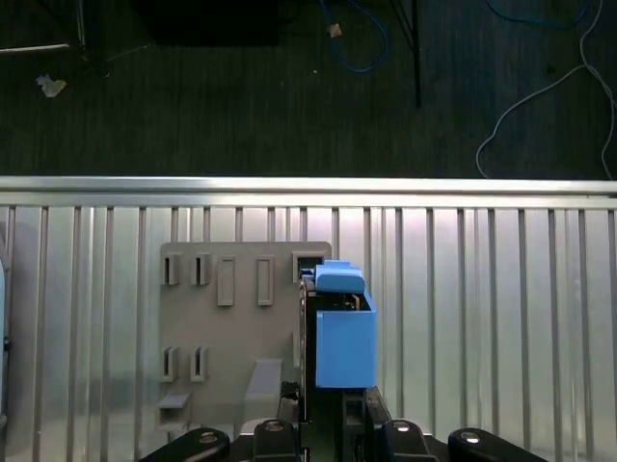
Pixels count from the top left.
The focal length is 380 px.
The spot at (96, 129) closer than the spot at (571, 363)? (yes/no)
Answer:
no
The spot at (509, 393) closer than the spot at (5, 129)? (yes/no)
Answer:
yes
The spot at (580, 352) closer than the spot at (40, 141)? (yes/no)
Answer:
yes
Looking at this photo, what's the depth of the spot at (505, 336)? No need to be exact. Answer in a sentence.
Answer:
The photo places the spot at (505, 336) at a depth of 48 cm.
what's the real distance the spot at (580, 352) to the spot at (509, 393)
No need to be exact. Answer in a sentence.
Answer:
The 3D distance between the spot at (580, 352) and the spot at (509, 393) comes to 11 cm.
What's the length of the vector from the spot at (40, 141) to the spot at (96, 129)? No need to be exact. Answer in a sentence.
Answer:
The distance of the spot at (40, 141) from the spot at (96, 129) is about 20 cm.
